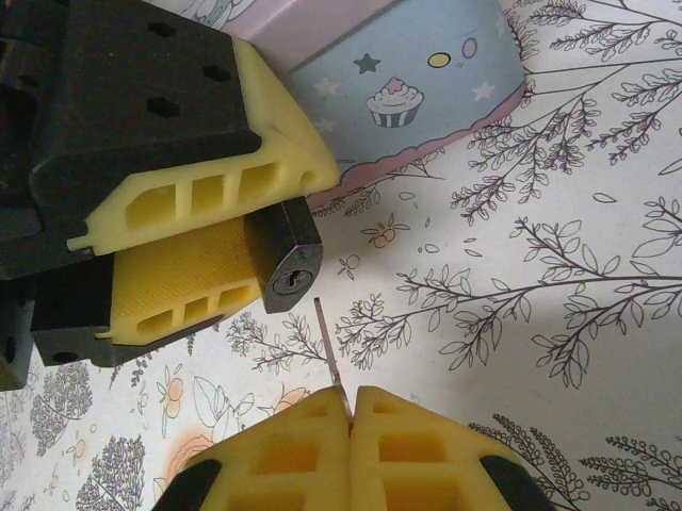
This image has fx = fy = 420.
**Question:** So how far away from us is the spot at [188, 191] in this picture? Answer in m. Leave out the unit.
**Answer:** 0.082

**Question:** How much more depth does the spot at [378, 365] have than the spot at [286, 478]? Answer in m. Leave out the unit.
**Answer:** 0.075

**Question:** Is the spot at [464, 203] at less than 0.07 m from the camera? Answer yes or no.
**Answer:** No.

**Question:** Estimate depth: the spot at [302, 443]. Answer in m. Leave out the unit.
**Answer:** 0.071

**Question:** Would the spot at [366, 152] be farther from the viewpoint than the spot at [509, 374]? Answer yes or no.
**Answer:** Yes.

**Question:** What's the distance between the spot at [378, 365] and the spot at [509, 374]? Answer in m. Leave out the unit.
**Answer:** 0.041

**Question:** Length of the straight line joining the spot at [464, 203] and the spot at [366, 152]? Answer in m. Leave out the unit.
**Answer:** 0.037

